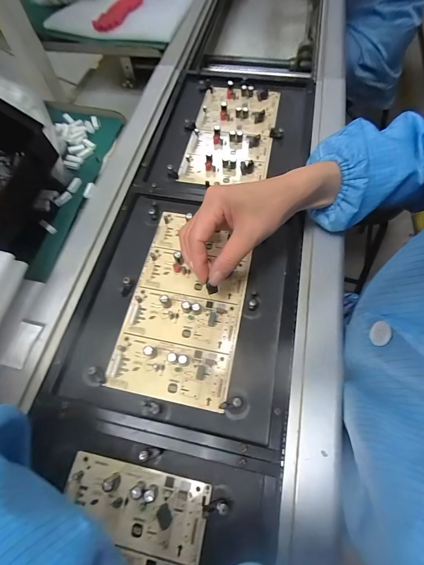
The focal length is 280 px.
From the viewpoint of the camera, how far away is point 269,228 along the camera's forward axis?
25.9cm

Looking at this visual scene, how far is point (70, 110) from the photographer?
45.0 centimetres

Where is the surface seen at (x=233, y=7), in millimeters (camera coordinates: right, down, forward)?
(69, -890, 902)

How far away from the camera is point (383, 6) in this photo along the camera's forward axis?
79.7 centimetres

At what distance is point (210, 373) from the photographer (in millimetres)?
288

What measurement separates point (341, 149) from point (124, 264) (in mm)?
274

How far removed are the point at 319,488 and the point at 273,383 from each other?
0.091m

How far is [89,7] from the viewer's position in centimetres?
65.9

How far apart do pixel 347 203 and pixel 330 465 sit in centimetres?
25.4

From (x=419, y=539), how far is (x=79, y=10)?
3.325 ft

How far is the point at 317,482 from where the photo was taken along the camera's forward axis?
0.788 ft

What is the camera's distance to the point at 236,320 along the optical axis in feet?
1.020

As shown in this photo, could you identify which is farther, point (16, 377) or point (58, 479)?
point (16, 377)

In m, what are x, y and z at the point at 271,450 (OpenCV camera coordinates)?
(0.053, 0.150, 0.249)

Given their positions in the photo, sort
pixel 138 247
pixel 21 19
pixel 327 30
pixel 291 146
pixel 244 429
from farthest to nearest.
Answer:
1. pixel 327 30
2. pixel 21 19
3. pixel 291 146
4. pixel 138 247
5. pixel 244 429

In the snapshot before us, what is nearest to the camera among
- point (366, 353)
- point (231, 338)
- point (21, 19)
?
point (366, 353)

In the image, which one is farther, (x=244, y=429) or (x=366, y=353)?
(x=244, y=429)

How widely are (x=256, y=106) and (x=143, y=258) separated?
0.330 metres

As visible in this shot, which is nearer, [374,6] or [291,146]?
[291,146]

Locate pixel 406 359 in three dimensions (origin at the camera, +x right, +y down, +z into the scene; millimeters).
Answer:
(132, 53, 190)

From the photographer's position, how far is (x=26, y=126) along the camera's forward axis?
0.315m

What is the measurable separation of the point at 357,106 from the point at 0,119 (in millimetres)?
1121

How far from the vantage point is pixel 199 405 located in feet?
0.903
